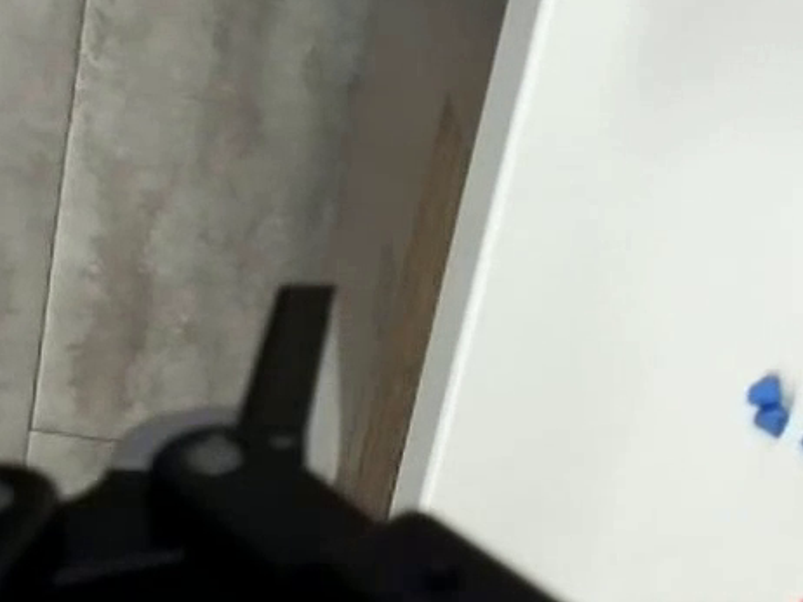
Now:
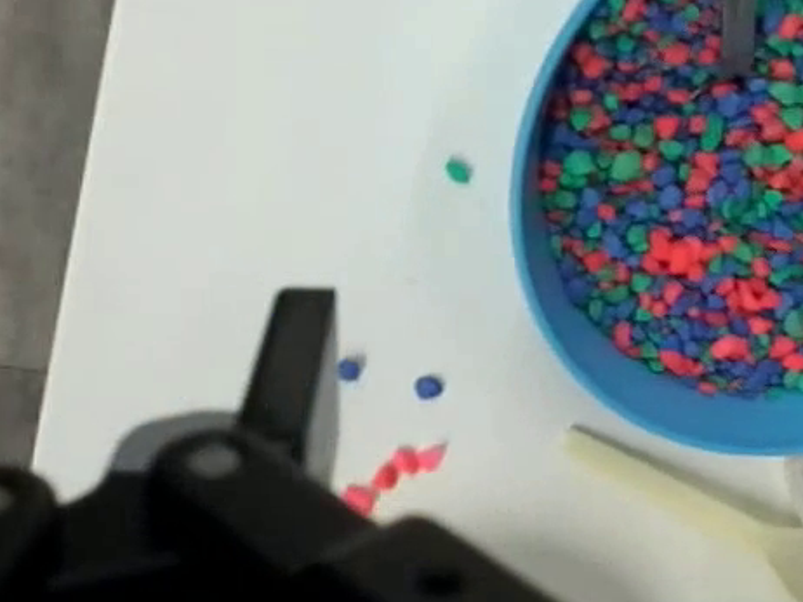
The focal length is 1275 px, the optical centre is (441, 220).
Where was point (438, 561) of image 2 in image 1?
on the gripper
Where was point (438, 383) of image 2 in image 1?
out of view
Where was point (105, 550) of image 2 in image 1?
on the gripper
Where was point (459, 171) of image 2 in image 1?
out of view
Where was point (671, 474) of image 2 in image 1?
out of view
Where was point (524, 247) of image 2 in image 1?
out of view
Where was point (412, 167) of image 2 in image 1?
out of view
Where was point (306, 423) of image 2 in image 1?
on the gripper
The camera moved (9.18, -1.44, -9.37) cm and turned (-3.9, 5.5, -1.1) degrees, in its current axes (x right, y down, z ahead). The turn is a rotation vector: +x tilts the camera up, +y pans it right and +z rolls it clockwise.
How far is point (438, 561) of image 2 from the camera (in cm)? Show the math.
In image 1: it moves with the camera, so can't triangulate
Depth ~ 9.6 cm
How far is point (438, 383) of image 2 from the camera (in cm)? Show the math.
In image 1: out of view, so can't triangulate
Depth ~ 42.6 cm
